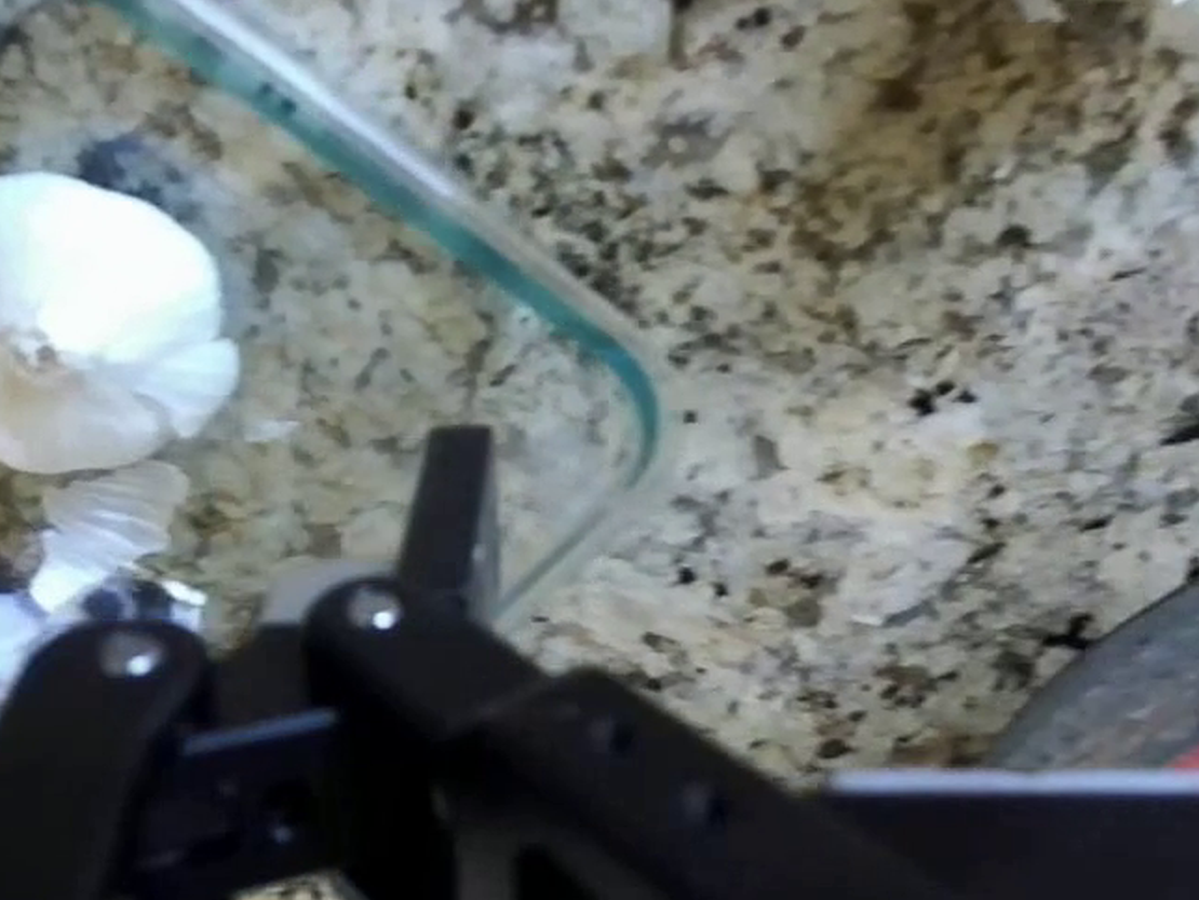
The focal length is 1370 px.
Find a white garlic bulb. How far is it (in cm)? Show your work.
Pixel: (66, 349)
Opposite edges: (26, 470), (118, 194)
Apparent size = √((118 - 26)² + (470 - 194)²) = 291 px
Real size ≈ 5.7 cm
Depth = focal length · real size / apparent size = 1370 · 5.7 / 291 = 26.8 cm
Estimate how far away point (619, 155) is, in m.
0.292
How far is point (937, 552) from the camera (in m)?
0.359
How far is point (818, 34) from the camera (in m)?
0.281
